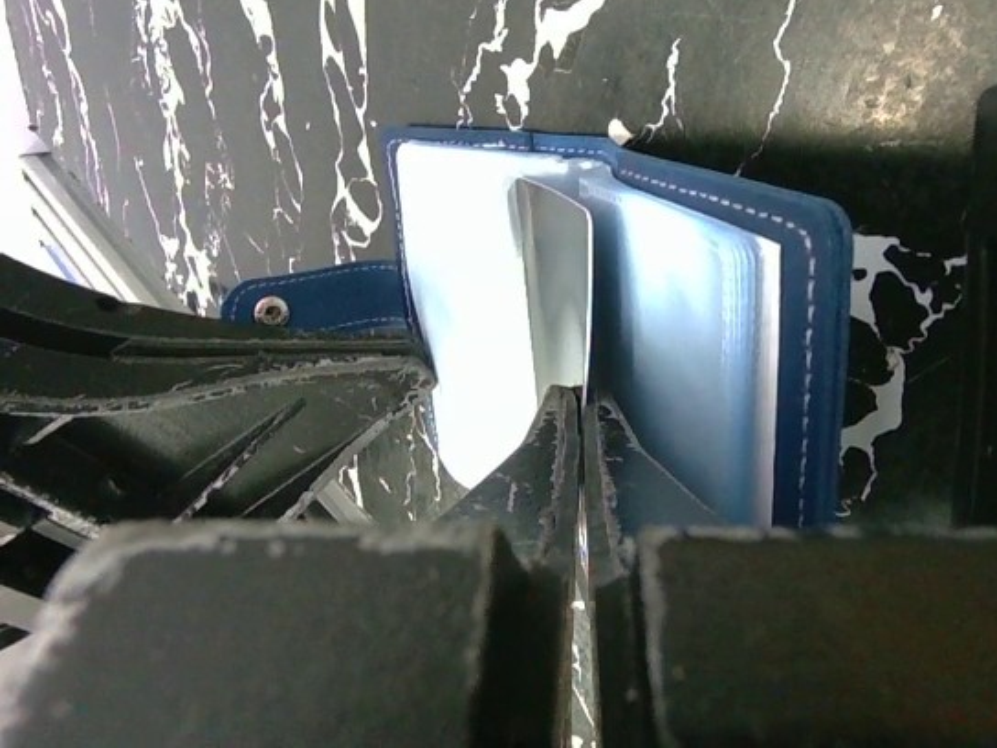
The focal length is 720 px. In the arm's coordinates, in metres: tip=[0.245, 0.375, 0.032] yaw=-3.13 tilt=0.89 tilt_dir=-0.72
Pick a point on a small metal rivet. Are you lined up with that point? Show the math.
Small metal rivet: at (270, 312)
Spot straight below the gripper: (647, 379)
Offset right in the picture ≈ -0.102 m
Offset up in the picture ≈ 0.004 m
Picture right, in the arm's axes = (cos(yaw), sin(yaw)) = (cos(-3.13), sin(-3.13)) = (-1.000, -0.012)
Picture up, in the arm's axes = (-sin(yaw), cos(yaw)) = (0.012, -1.000)
Move = offset right × picture right + offset up × picture up = -0.102 × (-1.000, -0.012) + 0.004 × (0.012, -1.000) = (0.102, -0.003) m
Goal = tip + move = (0.245, 0.375) + (0.102, -0.003) = (0.347, 0.372) m
Length of the move = √(0.102² + (-0.003)²) = 0.102 m
Lined up (within 0.02 m)? 0.102 ≥ 0.02, so no
